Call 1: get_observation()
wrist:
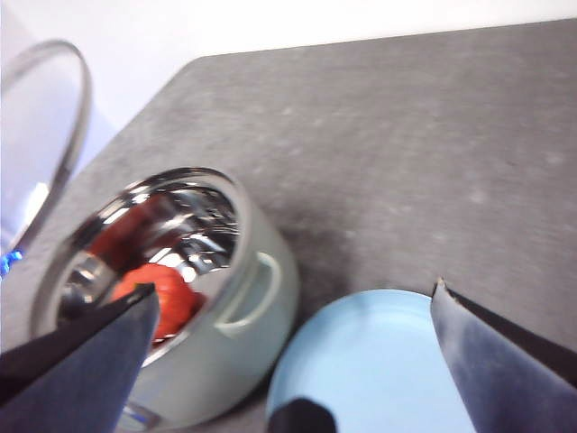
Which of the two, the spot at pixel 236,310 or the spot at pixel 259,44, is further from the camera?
The spot at pixel 259,44.
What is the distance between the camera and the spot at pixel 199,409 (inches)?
14.1 inches.
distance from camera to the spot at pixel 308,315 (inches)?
16.9 inches.
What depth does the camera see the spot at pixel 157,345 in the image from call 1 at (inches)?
13.7 inches.
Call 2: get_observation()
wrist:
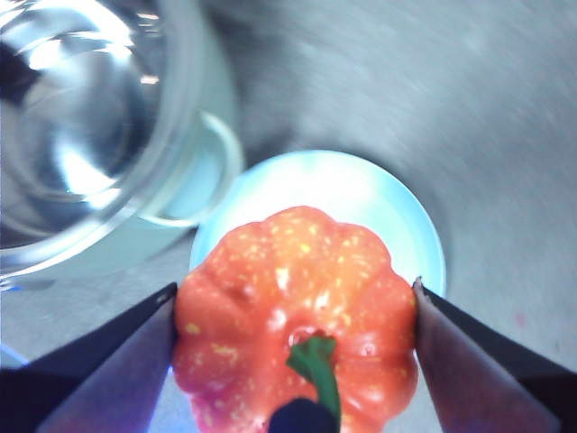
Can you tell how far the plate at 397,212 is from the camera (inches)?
13.3 inches.
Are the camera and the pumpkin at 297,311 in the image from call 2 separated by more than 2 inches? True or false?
True.
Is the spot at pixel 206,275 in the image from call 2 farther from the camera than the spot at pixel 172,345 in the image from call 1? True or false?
False.
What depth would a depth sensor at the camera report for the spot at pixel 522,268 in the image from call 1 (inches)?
14.7 inches.
